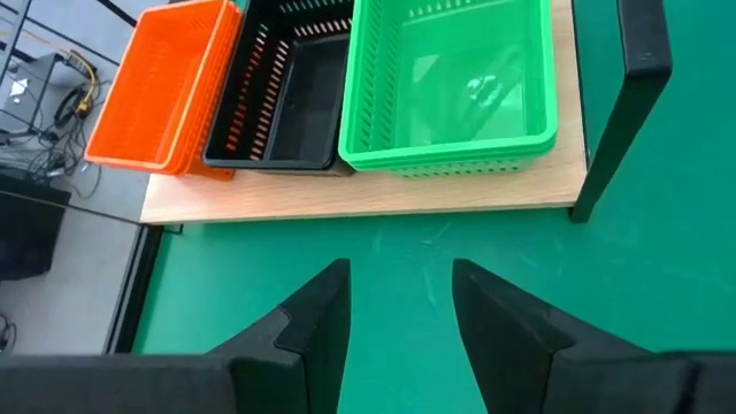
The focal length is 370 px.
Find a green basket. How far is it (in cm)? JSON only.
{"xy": [451, 104], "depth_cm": 26.7}
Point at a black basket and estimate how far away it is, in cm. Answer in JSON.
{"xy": [274, 132], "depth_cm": 33.3}
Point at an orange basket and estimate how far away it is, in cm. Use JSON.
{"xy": [152, 130], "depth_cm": 36.5}
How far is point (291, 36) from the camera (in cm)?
34.1
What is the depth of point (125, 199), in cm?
175.4
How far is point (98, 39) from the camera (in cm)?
225.3
